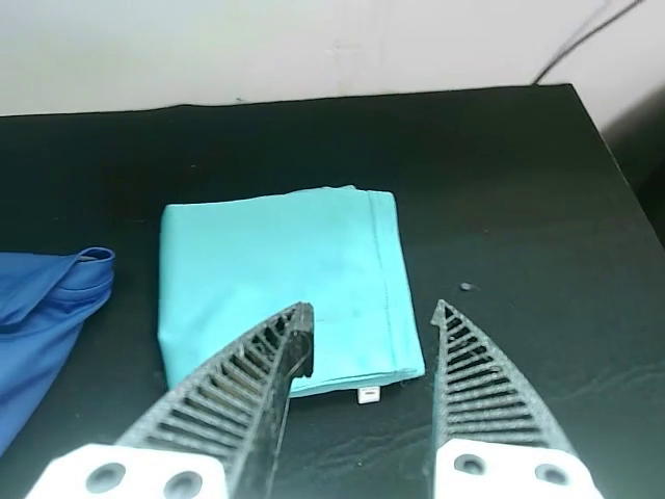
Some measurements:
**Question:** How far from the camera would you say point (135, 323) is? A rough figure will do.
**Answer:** 0.33 meters from the camera.

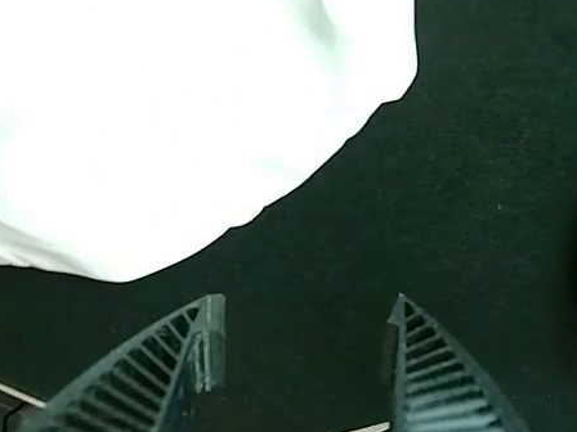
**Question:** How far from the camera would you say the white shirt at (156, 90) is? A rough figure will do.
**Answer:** 0.20 meters from the camera.

